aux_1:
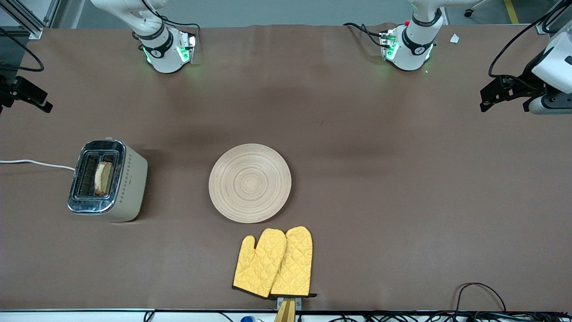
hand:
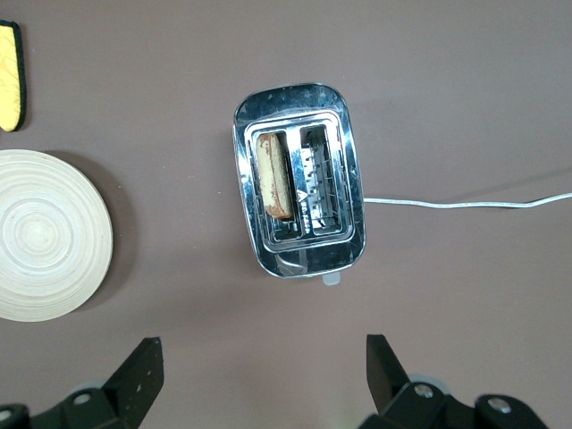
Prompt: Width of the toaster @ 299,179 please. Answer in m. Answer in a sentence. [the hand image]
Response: I'd estimate 0.154 m.

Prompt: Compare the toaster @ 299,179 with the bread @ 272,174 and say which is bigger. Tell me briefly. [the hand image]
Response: the toaster

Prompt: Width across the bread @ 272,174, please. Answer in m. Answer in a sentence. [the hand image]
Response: That'd be about 0.035 m.

